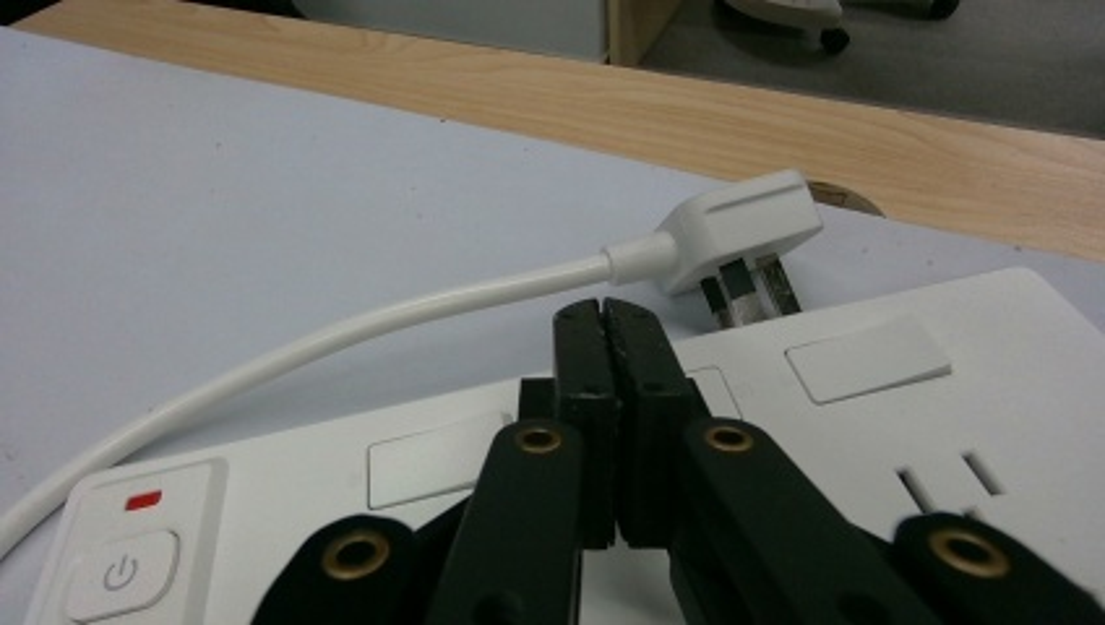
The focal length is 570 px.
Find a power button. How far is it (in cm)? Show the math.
Position in the image: (123, 576)
Edge pixels: (69, 590), (175, 563)
Size in the image = sqrt((175 - 69)^2 + (590 - 563)^2) = 109 px
True size: about 1.9 cm
Depth = focal length * true size / size in the image = 570 * 1.9 / 109 = 9.9 cm
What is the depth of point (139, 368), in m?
0.164
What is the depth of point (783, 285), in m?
0.145
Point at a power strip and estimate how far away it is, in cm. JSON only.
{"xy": [952, 425], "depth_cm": 10.5}
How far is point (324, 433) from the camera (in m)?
0.115
